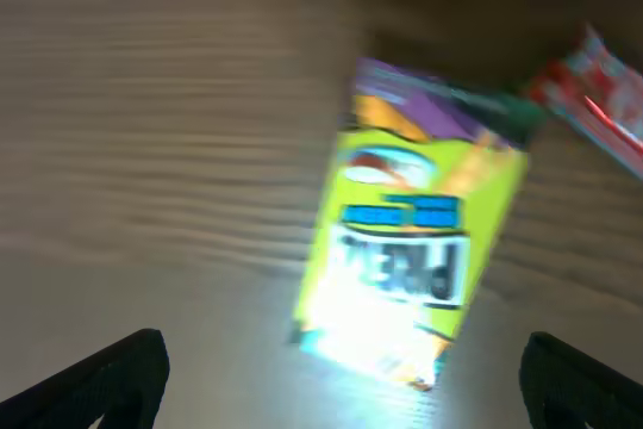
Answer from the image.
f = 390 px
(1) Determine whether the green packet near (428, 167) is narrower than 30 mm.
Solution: No
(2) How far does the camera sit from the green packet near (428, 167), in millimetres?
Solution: 172 mm
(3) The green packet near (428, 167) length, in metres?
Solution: 0.15 m
